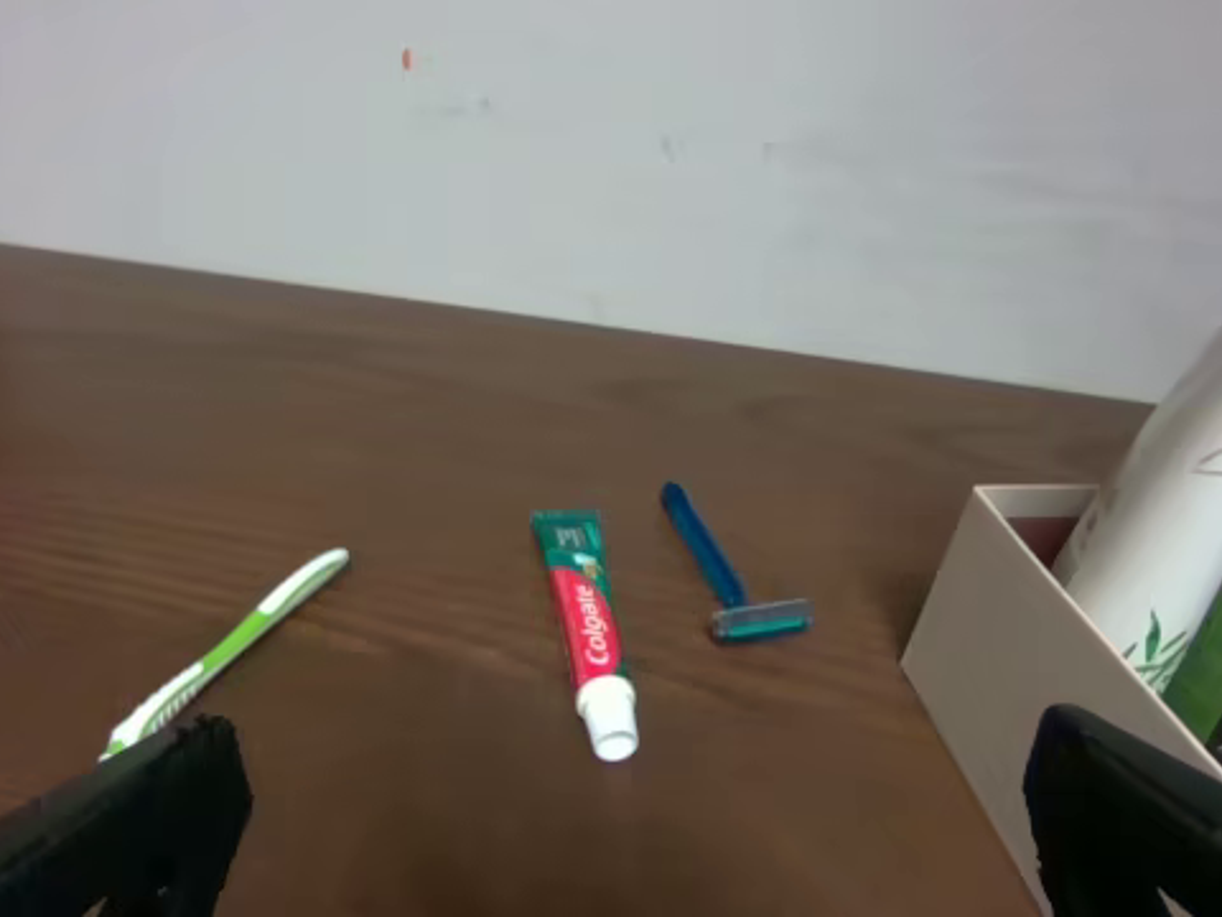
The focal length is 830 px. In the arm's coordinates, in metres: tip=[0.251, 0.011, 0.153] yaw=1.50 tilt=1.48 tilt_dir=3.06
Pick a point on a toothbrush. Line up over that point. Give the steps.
Toothbrush: at (314, 574)
Going straight down, the gripper lands: below the image
Gap right in the image: about -0.107 m
Gap up in the image: about 0.206 m
Image right, in the arm's axes = (cos(yaw), sin(yaw)) = (cos(1.50), sin(1.50)) = (0.071, 0.997)
Image up, in the arm's axes = (-sin(yaw), cos(yaw)) = (-0.997, 0.071)
Move = gap right * image right + gap up * image up = -0.107 * (0.071, 0.997) + 0.206 * (-0.997, 0.071) = (-0.213, -0.092) m
Target = tip + move = (0.251, 0.011) + (-0.213, -0.092) = (0.038, -0.081) m
Length of the move = sqrt((-0.213)^2 + (-0.092)^2) = 0.232 m
Lined up before the move (within 0.02 m)? 0.232 >= 0.02, so no
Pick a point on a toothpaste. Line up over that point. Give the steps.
Toothpaste: at (568, 526)
Going straight down, the gripper lands: below the image
Gap right in the image: about -0.003 m
Gap up in the image: about 0.254 m
Image right, in the arm's axes = (cos(yaw), sin(yaw)) = (cos(1.50), sin(1.50)) = (0.071, 0.997)
Image up, in the arm's axes = (-sin(yaw), cos(yaw)) = (-0.997, 0.071)
Move = gap right * image right + gap up * image up = -0.003 * (0.071, 0.997) + 0.254 * (-0.997, 0.071) = (-0.253, 0.015) m
Target = tip + move = (0.251, 0.011) + (-0.253, 0.015) = (-0.002, 0.026) m
Length of the move = sqrt((-0.253)^2 + 0.015^2) = 0.253 m
Lined up before the move (within 0.02 m)? 0.253 >= 0.02, so no
